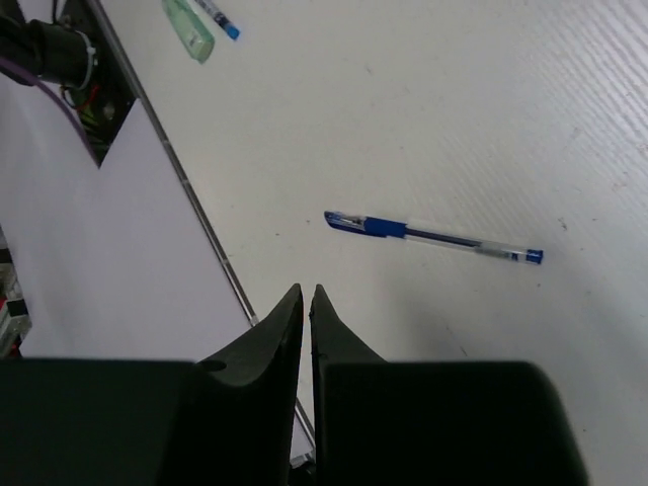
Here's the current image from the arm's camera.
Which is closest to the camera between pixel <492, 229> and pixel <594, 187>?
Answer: Pixel <594, 187>.
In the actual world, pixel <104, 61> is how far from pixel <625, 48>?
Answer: Roughly 50.3 centimeters.
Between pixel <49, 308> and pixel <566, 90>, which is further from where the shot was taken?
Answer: Pixel <49, 308>.
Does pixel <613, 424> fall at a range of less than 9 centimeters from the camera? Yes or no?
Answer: No.
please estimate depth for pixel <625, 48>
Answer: Roughly 19.5 centimeters.
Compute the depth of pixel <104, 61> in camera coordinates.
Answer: Roughly 46.3 centimeters.
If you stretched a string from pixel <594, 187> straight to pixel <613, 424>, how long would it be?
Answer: Roughly 12.9 centimeters.
